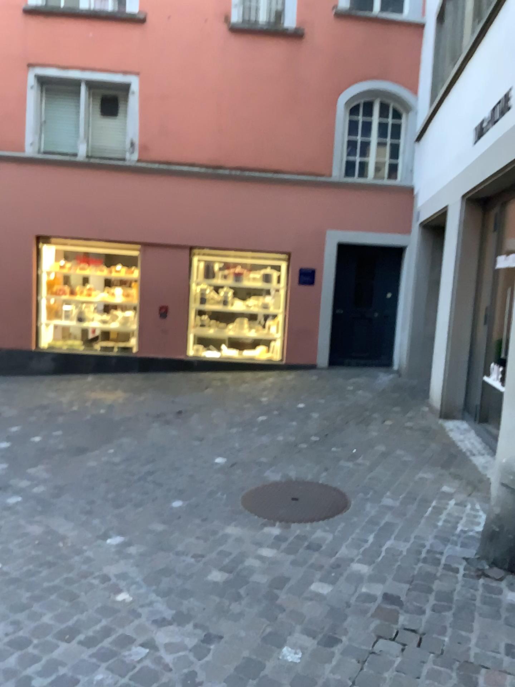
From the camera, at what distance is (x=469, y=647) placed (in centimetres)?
225

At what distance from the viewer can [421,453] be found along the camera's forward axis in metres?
4.94

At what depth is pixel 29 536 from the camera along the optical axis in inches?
129

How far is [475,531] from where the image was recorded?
11.0 ft

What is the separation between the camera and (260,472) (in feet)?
14.5

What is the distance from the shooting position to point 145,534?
330 centimetres

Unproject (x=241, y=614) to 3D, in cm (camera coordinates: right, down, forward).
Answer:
(-6, 120, 247)

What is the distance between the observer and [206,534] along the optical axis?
3.30 m

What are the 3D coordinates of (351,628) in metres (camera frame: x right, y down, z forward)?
(0.39, 1.21, 2.37)

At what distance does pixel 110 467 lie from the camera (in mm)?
4523

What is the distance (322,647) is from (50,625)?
1.10m

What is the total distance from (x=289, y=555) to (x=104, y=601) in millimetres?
978

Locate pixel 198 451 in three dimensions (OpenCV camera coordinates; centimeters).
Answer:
(-50, 100, 498)

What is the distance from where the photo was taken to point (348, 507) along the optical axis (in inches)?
146
